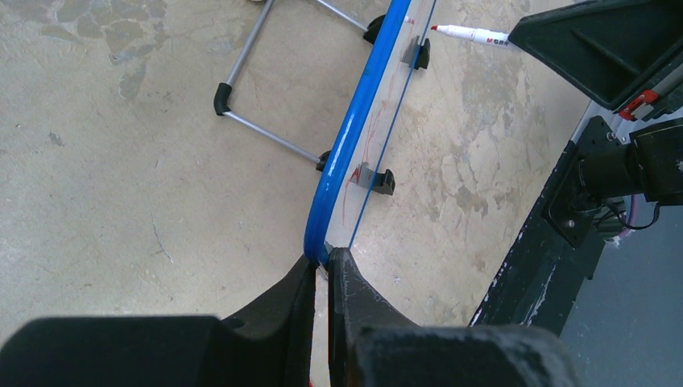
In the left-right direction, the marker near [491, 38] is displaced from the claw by 4.4 inches right.
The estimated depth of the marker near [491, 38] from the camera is 9.6 inches.
